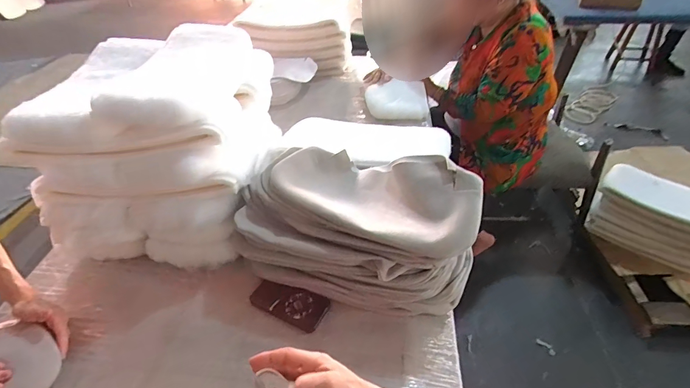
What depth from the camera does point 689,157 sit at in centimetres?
189.2

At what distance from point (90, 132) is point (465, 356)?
56.88 inches

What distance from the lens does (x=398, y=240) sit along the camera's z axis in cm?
67.7

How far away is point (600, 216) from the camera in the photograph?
160.5 cm

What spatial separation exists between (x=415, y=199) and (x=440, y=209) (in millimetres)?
70

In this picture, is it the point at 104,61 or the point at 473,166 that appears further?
the point at 473,166

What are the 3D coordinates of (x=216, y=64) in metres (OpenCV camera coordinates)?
(-0.324, -0.328, 0.942)

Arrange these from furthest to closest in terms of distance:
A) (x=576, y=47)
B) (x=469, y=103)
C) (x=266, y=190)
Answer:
(x=576, y=47) → (x=469, y=103) → (x=266, y=190)

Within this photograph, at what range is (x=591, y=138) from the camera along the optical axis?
232.4cm

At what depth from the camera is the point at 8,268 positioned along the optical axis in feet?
2.578

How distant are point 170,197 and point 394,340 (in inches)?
21.33

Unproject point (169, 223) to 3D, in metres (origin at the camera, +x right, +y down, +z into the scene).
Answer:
(-0.380, 0.064, 0.808)

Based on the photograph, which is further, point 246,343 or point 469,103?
point 469,103

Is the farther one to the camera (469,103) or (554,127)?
(554,127)

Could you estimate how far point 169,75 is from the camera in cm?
88.9

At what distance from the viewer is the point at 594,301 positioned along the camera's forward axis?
4.778ft

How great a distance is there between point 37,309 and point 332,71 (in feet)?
4.234

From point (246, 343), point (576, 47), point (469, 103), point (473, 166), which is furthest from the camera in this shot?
point (576, 47)

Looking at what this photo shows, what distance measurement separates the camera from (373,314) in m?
0.755

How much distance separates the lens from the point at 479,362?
145.7 cm

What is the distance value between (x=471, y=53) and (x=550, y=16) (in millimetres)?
1242

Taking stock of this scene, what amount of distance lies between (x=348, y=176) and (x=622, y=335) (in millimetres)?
1327

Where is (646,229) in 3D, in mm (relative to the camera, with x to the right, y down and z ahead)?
(1188, 140, 1473)
